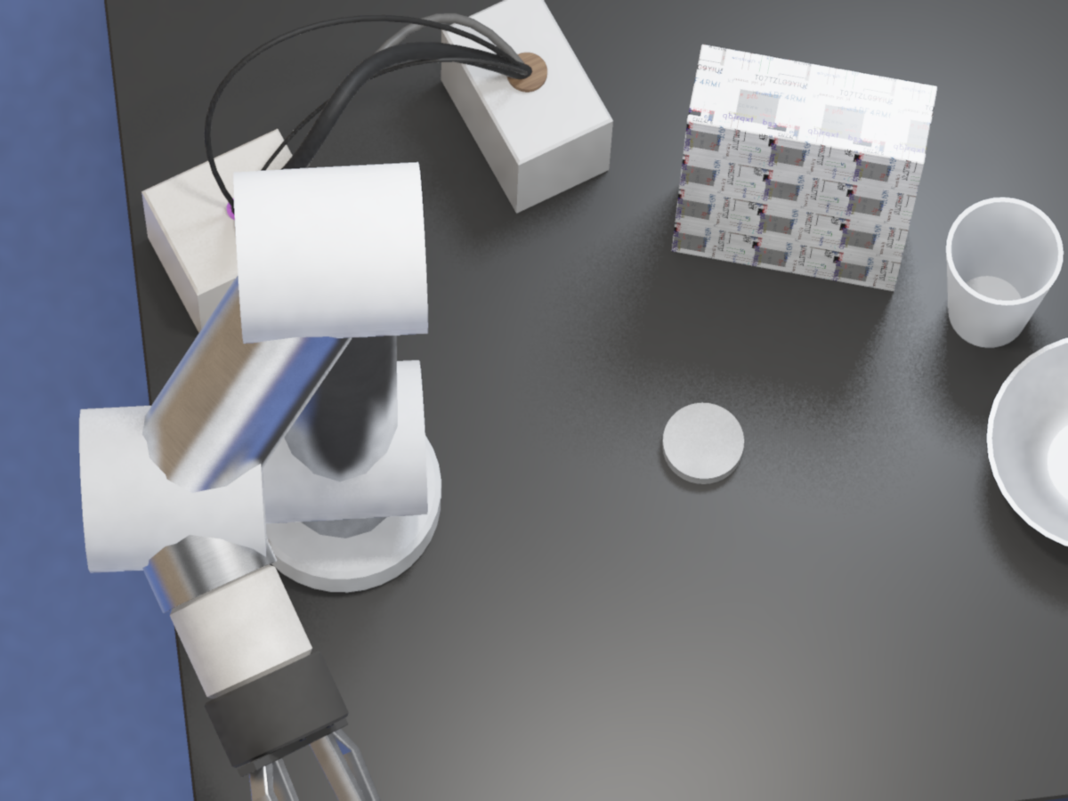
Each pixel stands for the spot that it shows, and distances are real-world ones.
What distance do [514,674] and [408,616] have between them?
0.084m

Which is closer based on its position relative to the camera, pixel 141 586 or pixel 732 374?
pixel 732 374

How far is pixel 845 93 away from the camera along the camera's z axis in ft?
10.529

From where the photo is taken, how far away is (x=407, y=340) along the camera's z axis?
337.7cm

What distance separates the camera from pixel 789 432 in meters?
3.357

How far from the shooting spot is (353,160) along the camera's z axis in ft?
11.240

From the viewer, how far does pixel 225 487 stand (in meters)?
3.000

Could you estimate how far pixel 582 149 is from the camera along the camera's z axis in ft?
11.047

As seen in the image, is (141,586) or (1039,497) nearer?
(1039,497)

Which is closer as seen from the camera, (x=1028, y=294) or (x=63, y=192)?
(x=1028, y=294)

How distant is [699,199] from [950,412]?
0.772ft

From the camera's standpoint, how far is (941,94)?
3.454 m

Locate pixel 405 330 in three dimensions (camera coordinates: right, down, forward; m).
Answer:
(-0.078, -0.042, 2.917)

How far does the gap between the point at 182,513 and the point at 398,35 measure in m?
0.453

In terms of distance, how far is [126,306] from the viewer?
4.223m

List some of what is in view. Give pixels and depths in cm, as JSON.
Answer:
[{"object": "cap", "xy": [703, 443], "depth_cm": 334.1}, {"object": "cup", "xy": [999, 269], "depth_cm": 338.8}]

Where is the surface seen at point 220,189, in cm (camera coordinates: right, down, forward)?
(-21.4, -14.4, 328.3)

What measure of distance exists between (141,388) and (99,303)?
90mm
